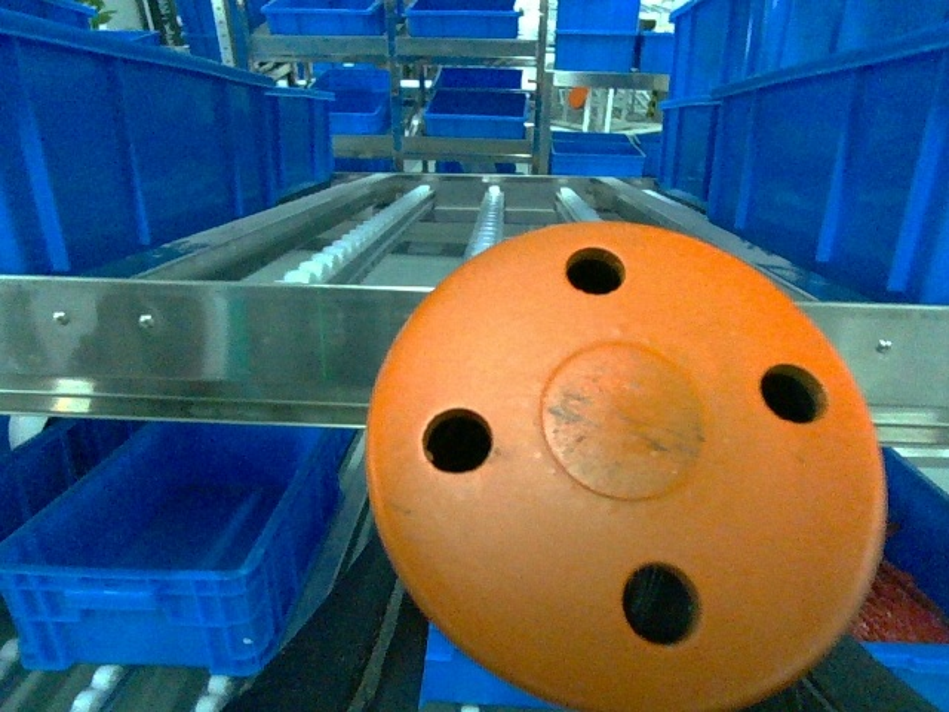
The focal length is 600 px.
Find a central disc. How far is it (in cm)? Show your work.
Pixel: (629, 469)
Edge pixels: (541, 421), (703, 421)
Span in pixels = 703 − 541 = 162 px
Real span ≈ 2.0 cm
Depth = focal length × real span / span in pixels = 600 × 2.0 / 162 = 7.4 cm
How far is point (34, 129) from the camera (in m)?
0.38
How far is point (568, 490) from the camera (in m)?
0.07
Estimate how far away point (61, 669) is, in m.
0.75
